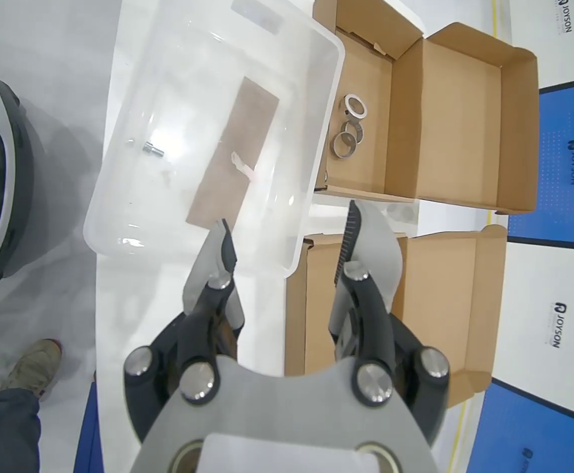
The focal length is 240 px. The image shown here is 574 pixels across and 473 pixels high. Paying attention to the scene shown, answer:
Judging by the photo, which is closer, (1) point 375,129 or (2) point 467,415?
(1) point 375,129

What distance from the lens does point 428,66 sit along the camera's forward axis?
0.415 m

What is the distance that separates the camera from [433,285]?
478 mm

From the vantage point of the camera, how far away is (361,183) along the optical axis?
45.3 centimetres

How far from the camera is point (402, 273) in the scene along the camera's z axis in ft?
1.468

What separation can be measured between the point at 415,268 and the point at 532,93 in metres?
0.416

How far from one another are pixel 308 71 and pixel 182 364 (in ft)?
1.242

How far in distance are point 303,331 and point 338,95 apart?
0.390 meters

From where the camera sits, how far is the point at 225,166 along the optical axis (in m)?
0.319

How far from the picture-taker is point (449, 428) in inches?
91.63

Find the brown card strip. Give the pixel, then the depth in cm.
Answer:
(244, 131), 32.7 cm

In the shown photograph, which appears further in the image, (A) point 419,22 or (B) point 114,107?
(A) point 419,22

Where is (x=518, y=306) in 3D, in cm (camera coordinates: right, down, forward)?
(220.7, 66.9, 223.7)

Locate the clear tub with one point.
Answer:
(335, 50)

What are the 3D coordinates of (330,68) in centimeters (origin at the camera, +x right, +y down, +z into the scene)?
(5.9, -21.4, 28.8)

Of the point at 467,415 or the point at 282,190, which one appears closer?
the point at 282,190

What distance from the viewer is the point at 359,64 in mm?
417

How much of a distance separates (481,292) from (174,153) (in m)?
0.648

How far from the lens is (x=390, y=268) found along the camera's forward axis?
9.4 centimetres
